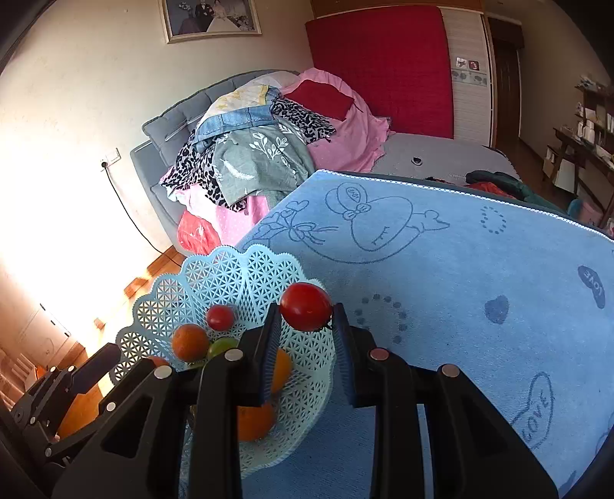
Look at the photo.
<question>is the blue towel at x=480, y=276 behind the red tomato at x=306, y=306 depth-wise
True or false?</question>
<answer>true</answer>
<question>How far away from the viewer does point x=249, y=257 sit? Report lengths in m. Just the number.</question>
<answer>0.230</answer>
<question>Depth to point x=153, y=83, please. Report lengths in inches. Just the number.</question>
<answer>43.1</answer>
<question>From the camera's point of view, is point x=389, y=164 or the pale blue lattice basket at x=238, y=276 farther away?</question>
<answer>point x=389, y=164</answer>
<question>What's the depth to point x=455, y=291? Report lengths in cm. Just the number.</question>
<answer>20.3</answer>
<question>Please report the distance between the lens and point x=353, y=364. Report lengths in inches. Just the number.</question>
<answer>3.0</answer>
